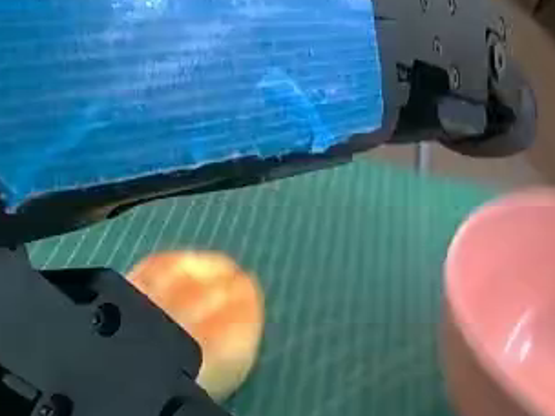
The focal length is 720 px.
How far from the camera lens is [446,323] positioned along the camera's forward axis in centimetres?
28.9

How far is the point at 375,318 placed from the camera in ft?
1.31

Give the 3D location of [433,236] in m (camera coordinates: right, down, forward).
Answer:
(0.104, 0.019, 0.471)

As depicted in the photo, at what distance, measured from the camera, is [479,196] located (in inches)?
20.53

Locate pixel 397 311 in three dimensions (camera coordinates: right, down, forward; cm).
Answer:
(6.9, 6.0, 40.7)

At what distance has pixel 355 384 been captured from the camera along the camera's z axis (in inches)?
14.08

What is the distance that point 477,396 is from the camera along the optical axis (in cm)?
26.8

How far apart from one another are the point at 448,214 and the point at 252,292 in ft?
0.67

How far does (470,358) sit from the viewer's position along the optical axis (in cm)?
26.6

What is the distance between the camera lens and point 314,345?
14.74 inches

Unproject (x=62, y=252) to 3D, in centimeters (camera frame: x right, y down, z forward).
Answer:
(-11.2, 2.5, 40.0)

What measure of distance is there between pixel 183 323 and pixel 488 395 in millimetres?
135

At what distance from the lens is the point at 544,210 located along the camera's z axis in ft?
1.19

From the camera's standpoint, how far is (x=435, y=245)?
1.522ft
